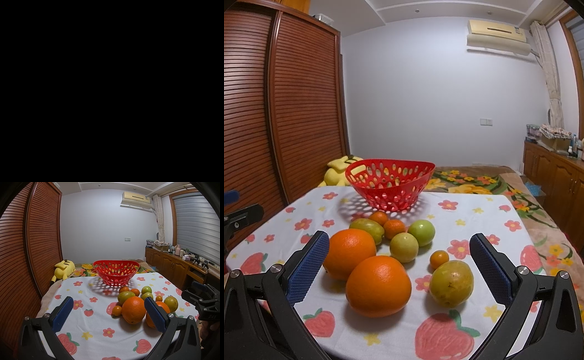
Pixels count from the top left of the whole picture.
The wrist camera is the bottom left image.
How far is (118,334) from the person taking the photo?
197mm

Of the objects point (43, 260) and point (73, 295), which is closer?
point (73, 295)

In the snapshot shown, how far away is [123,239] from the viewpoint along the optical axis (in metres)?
2.169

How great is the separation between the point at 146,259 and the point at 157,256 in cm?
56.9

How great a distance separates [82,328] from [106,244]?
217.5 cm

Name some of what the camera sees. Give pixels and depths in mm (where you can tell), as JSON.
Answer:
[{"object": "white cloth", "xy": [85, 291], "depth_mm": 394}, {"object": "cluttered sideboard", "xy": [171, 262], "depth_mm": 1339}, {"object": "red perforated basket", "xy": [115, 272], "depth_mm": 554}, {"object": "yellow plush toy", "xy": [64, 269], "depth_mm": 954}, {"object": "wooden wardrobe", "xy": [27, 243]}]

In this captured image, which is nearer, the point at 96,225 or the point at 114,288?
the point at 114,288

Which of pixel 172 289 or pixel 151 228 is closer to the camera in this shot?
pixel 172 289

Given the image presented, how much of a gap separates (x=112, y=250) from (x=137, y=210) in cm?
142.5

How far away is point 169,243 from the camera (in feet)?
5.608

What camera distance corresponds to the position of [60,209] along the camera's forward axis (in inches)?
35.11

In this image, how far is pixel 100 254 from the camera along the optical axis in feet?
7.433

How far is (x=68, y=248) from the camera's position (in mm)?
2051

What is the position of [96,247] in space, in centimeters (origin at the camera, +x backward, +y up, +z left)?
(-217.4, 67.1, 34.0)

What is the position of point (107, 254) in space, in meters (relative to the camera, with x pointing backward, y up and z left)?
(-2.293, 0.521, 0.036)

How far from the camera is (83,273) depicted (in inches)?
47.52

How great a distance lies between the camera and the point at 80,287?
1.397 ft

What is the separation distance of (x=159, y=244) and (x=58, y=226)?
203.4cm
